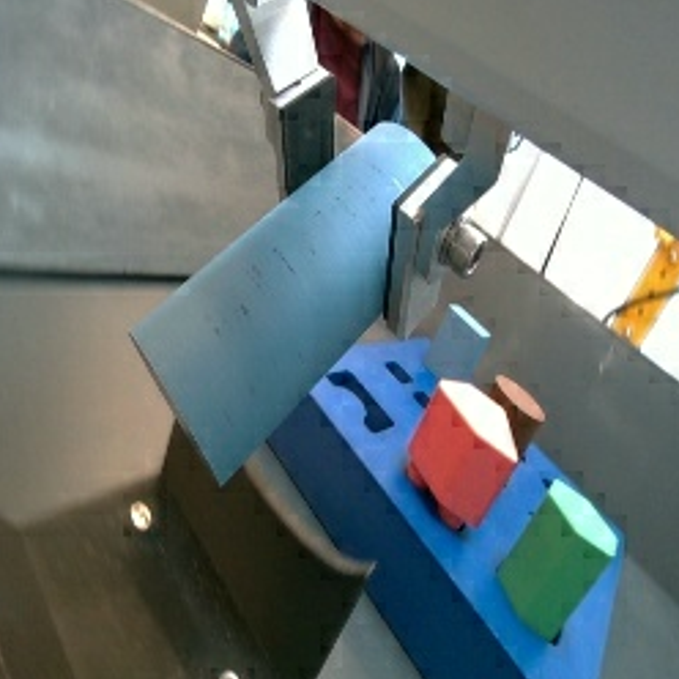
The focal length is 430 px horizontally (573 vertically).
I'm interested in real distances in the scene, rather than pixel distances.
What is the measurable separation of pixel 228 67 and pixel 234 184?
114 mm

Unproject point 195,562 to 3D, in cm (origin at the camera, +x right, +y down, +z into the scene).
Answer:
(-7.2, 8.4, 21.2)

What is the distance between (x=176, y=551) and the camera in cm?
21.2

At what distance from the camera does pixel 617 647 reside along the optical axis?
347 mm

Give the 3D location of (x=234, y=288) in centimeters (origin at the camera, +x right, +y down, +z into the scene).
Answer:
(-2.8, -1.0, 11.3)

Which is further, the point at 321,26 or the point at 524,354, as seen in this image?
the point at 321,26

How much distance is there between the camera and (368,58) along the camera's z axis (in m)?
1.113

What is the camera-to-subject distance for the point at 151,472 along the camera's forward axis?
246 millimetres

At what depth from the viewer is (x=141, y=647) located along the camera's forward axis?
176mm

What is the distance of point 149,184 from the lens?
1.282ft

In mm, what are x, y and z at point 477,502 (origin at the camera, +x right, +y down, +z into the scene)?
(80, 70, 246)

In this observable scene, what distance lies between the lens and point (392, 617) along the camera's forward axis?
0.251m

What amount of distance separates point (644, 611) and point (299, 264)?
0.468 m

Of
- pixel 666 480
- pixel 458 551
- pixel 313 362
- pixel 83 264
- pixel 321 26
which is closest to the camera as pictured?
pixel 313 362

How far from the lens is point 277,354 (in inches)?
4.42

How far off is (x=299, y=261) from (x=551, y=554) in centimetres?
19.0

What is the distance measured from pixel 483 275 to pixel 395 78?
0.785m

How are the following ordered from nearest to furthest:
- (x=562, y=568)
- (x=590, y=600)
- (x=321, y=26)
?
(x=562, y=568), (x=590, y=600), (x=321, y=26)

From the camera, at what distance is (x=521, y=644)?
0.719 feet

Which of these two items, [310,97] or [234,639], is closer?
[310,97]

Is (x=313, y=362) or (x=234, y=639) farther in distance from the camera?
(x=234, y=639)

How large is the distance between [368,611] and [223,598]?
0.092 m

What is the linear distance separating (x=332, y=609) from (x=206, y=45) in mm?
473
